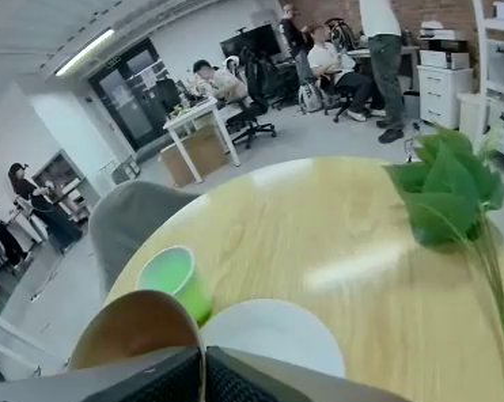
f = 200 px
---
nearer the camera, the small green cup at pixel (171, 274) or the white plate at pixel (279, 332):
The white plate.
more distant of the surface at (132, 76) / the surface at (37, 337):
The surface at (132, 76).
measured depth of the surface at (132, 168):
4.15 meters.
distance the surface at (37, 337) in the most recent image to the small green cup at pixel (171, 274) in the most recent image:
2.52 meters.
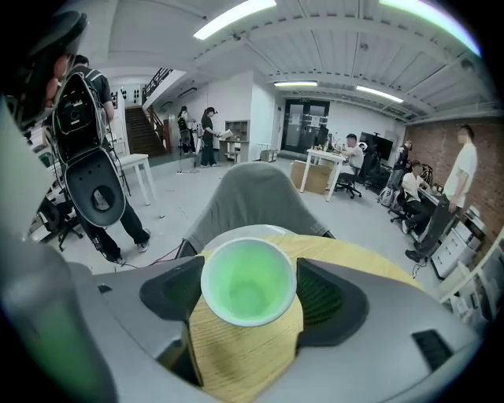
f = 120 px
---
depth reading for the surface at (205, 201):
1.71 meters.
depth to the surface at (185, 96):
3.90 meters.
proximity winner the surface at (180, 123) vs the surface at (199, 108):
The surface at (180, 123).
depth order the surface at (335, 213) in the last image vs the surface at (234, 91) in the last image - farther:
The surface at (234, 91) in the last image.
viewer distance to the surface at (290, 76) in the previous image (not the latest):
4.12 meters.
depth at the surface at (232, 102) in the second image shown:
3.11 meters.
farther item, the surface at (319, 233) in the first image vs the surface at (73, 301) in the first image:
The surface at (73, 301) in the first image.
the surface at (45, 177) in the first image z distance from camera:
2.59 meters.
